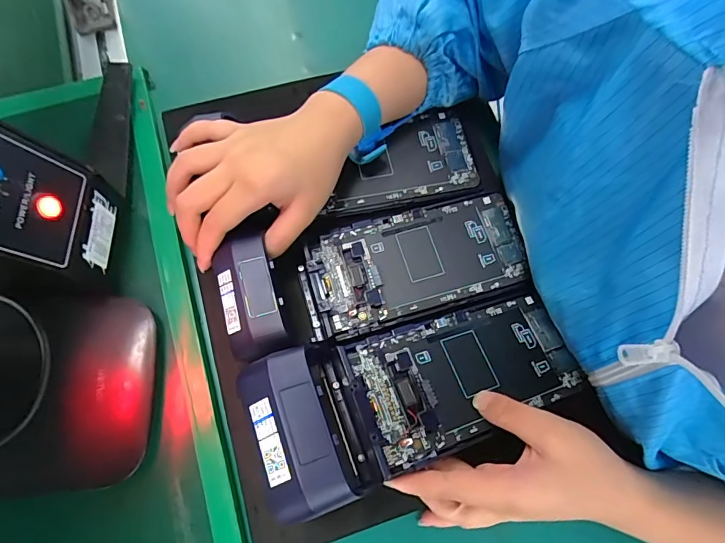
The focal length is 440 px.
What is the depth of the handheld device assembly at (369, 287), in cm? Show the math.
Opposite edges: (218, 298), (517, 229)
Actual size: about 22.1 cm
Apparent size = sqrt((517 - 218)^2 + (298 - 229)^2) = 307 px
Depth = focal length * actual size / apparent size = 440 * 22.1 / 307 = 31.7 cm
